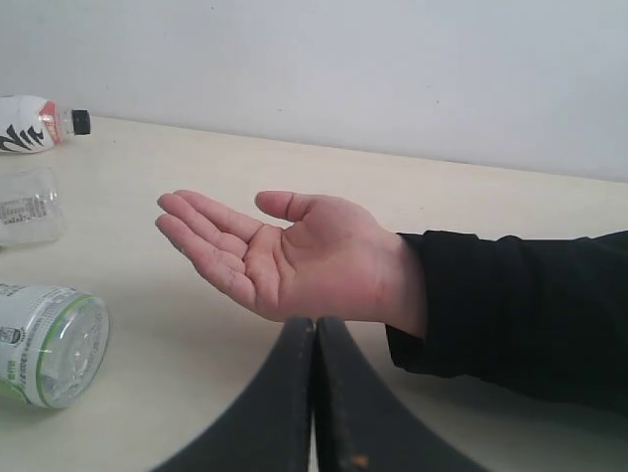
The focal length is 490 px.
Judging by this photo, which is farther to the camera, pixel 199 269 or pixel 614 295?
pixel 199 269

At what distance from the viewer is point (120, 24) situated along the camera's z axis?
0.650 meters

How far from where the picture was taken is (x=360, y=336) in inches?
15.32

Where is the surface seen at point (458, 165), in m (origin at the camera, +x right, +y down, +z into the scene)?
(0.199, -0.097, 0.670)

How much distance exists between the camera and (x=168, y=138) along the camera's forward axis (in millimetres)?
673

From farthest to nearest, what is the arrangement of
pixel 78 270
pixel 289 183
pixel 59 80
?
1. pixel 59 80
2. pixel 289 183
3. pixel 78 270

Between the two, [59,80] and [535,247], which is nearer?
[535,247]

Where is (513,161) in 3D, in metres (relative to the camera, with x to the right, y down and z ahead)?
(0.279, -0.105, 0.686)

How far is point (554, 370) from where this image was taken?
26.1 cm

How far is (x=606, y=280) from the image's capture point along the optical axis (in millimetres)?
255

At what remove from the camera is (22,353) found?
264mm

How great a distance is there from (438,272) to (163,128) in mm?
544

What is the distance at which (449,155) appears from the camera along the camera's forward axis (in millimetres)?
693

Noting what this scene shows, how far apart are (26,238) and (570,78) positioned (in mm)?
639

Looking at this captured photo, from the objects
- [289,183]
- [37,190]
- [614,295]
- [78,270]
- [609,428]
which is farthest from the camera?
[289,183]

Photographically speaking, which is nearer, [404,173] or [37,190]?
[37,190]

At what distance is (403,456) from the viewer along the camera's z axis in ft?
0.213

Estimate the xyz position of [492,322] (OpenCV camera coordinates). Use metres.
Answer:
(0.094, 0.045, 0.261)

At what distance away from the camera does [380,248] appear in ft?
0.917

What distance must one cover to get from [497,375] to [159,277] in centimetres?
28.4

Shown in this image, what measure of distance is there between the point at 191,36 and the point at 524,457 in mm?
600

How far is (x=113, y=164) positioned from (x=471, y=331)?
0.489m

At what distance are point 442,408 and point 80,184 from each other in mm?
444
